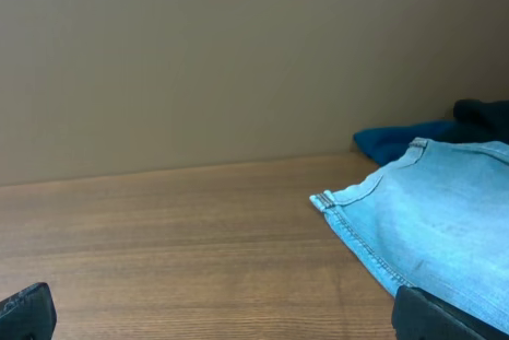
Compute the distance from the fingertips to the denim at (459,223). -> 34.0 centimeters
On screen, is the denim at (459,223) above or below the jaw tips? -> above
